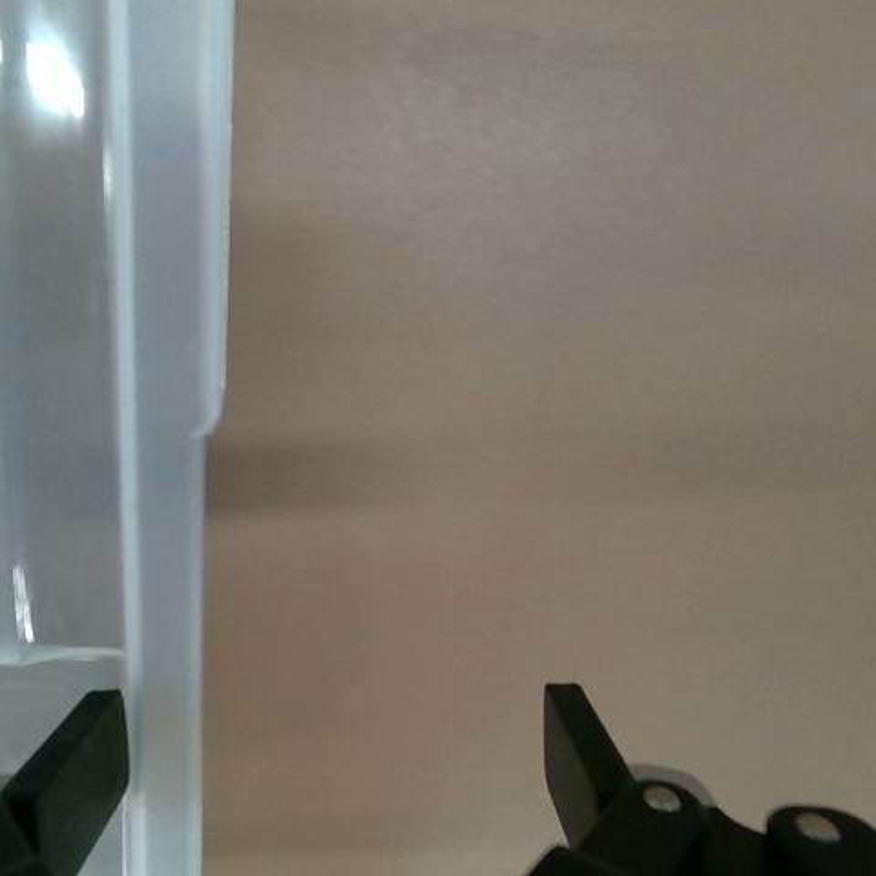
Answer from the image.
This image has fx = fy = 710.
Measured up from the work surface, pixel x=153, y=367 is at 5.5 inches.
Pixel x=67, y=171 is 0.9 inches above the work surface.
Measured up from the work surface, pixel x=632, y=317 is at 0.0 inches.
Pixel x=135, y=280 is 5.4 inches above the work surface.
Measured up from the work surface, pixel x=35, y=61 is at 0.7 inches.
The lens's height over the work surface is 11.7 inches.
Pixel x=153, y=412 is 5.5 inches above the work surface.
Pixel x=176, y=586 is 5.6 inches above the work surface.
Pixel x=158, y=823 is 5.9 inches above the work surface.
